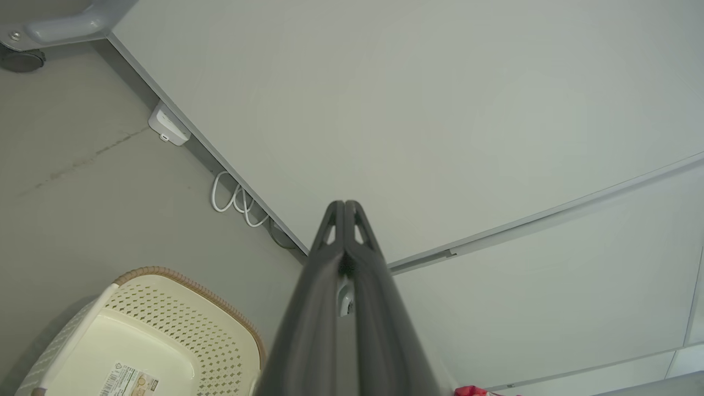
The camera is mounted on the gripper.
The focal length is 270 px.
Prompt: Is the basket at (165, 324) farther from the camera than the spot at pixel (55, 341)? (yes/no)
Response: Yes.

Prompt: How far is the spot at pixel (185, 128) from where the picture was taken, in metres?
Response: 0.695 m.

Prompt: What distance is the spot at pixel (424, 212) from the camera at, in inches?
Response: 31.2 in.

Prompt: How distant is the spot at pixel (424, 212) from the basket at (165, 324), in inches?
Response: 25.9 in.

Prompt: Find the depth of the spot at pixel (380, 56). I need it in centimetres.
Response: 56.3 cm.

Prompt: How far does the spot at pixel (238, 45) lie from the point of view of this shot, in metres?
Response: 0.558 m.

